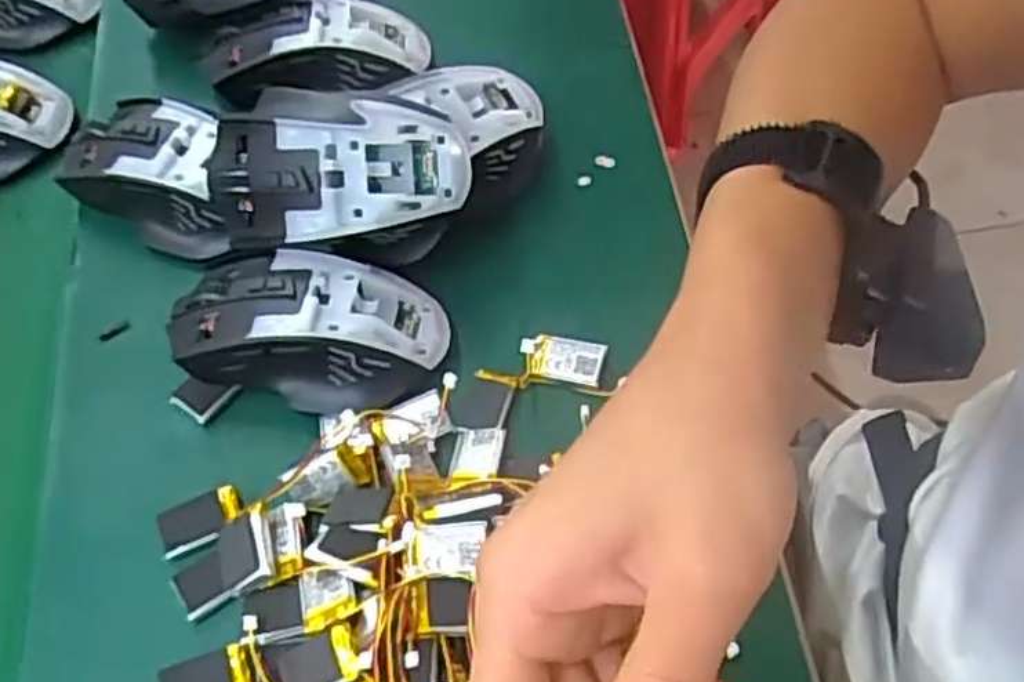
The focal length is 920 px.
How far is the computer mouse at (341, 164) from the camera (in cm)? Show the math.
Endpoints: (211, 170), (473, 177)
True size ≈ 11.5 cm
Apparent size = √((473 − 211)² + (177 − 170)²) = 262 px
Distance = focal length × true size ÷ apparent size = 920 × 11.5 ÷ 262 = 40.4 cm
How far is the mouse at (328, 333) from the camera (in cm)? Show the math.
Endpoints: (176, 301), (442, 376)
True size ≈ 12.0 cm
Apparent size = √((442 − 176)² + (376 − 301)²) = 276 px
Distance = focal length × true size ÷ apparent size = 920 × 12.0 ÷ 276 = 40.0 cm
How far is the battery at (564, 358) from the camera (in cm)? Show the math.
Endpoints: (521, 348), (604, 361)
True size ≈ 3.8 cm
Apparent size = √((604 − 521)² + (361 − 348)²) = 84 px
Distance = focal length × true size ÷ apparent size = 920 × 3.8 ÷ 84 = 41.6 cm
